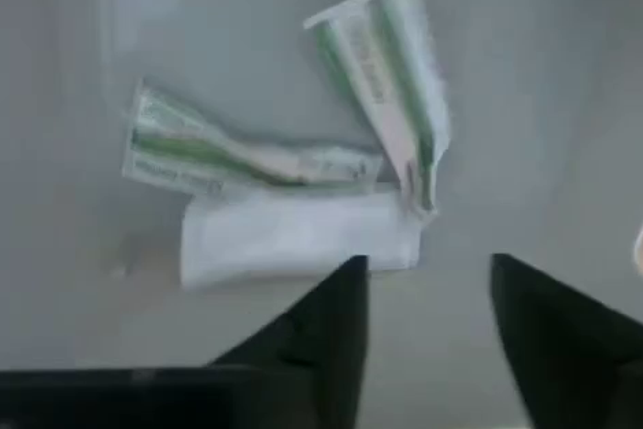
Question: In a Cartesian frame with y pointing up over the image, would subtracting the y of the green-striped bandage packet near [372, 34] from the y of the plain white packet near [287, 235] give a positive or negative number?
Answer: negative

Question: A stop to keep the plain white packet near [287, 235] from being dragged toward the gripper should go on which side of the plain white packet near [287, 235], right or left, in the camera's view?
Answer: right

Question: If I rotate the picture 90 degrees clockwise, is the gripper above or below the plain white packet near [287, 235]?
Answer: below

